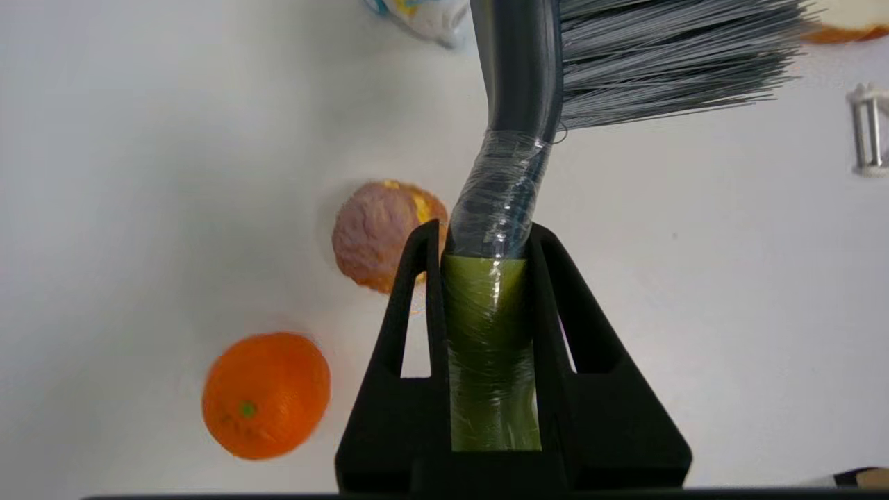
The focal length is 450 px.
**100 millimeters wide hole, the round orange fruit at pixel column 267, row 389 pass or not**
Yep.

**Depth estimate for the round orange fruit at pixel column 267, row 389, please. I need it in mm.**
About 246 millimeters from the camera.

